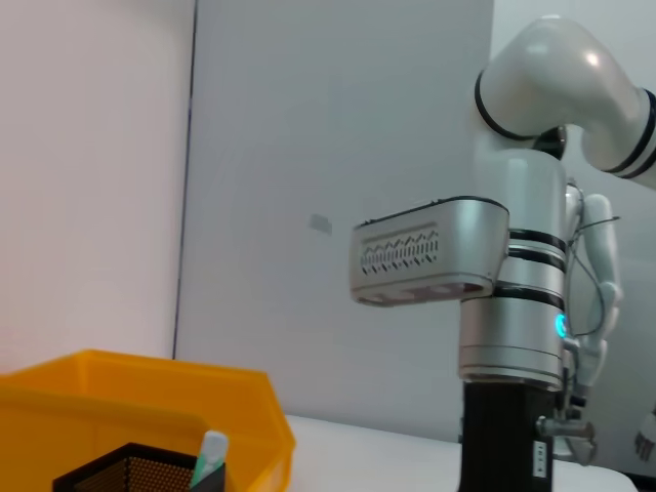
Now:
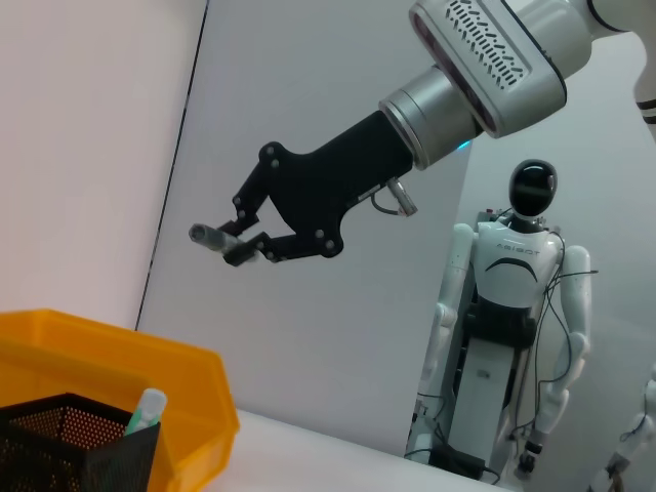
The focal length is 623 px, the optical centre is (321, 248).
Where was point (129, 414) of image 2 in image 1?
[194, 458]
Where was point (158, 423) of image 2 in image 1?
[223, 464]
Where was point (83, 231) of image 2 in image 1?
[110, 263]
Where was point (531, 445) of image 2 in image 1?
[575, 399]
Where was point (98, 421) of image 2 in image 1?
[164, 468]
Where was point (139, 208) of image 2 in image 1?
[161, 231]
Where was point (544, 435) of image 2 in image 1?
[587, 387]
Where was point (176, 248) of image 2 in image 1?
[202, 264]
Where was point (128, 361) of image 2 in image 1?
[177, 391]
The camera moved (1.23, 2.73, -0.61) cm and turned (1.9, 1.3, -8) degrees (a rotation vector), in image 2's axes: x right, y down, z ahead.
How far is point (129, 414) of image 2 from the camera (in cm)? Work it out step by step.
Same point in image 1: (194, 458)
Lens distortion: small
Corrected for the turn = (194, 458) rotated by (-1.9, -1.3, 8) degrees = (148, 461)
Shift in y = 461 - 414 = 47 px
Pixels from centre = 461 - 248 = 213 px
Depth = (focal length · move down - pixels from centre · move ahead) / shift = (623 · 2.73 - 213 · (-0.61)) / 47 = (1700.79 - (-129.93)) / 47 = 1830.72 / 47 = 39.0 cm
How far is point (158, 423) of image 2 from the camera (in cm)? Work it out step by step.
Same point in image 1: (223, 464)
Lens distortion: small
Corrected for the turn = (223, 464) rotated by (-1.9, -1.3, 8) degrees = (176, 471)
Shift in y = 471 - 423 = 48 px
Pixels from centre = 471 - 248 = 223 px
Depth = (focal length · move down - pixels from centre · move ahead) / shift = (623 · 2.73 - 223 · (-0.61)) / 48 = (1700.79 - (-136.03)) / 48 = 1836.82 / 48 = 38.3 cm
